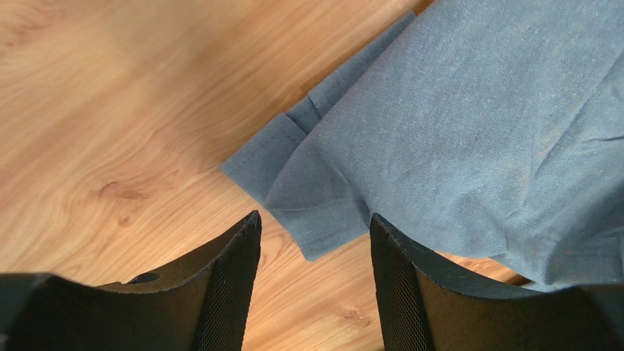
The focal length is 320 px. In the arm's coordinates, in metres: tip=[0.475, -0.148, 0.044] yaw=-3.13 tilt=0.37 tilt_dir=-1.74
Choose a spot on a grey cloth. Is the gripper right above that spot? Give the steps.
Grey cloth: at (464, 144)
Going straight down, the gripper lands at: (312, 195)
Gap right in the picture ≈ 0.077 m
Gap up in the picture ≈ 0.027 m
Picture right, in the arm's axes = (cos(yaw), sin(yaw)) = (cos(-3.13), sin(-3.13)) = (-1.000, -0.012)
Picture up, in the arm's axes = (-sin(yaw), cos(yaw)) = (0.012, -1.000)
Move = gap right × picture right + gap up × picture up = 0.077 × (-1.000, -0.012) + 0.027 × (0.012, -1.000) = (-0.077, -0.028) m
Goal = tip + move = (0.475, -0.148) + (-0.077, -0.028) = (0.398, -0.176) m
Distance to move = √((-0.077)² + (-0.028)²) = 0.082 m
Lined up (within 0.02 m)? 0.082 ≥ 0.02, so no
